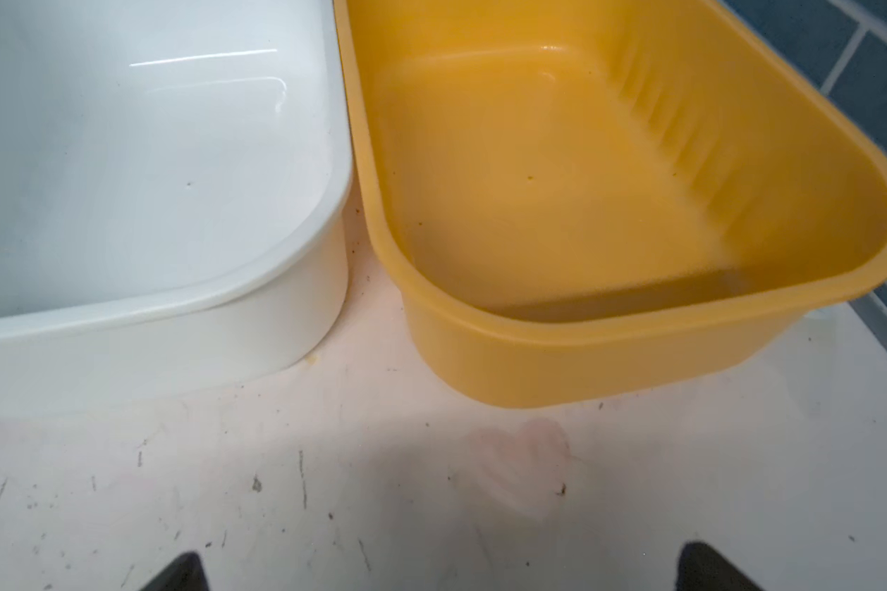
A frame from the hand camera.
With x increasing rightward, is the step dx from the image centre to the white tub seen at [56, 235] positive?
No.
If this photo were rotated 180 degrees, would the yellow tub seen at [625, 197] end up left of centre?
Yes.
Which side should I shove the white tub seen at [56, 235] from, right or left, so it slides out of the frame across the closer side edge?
Right.
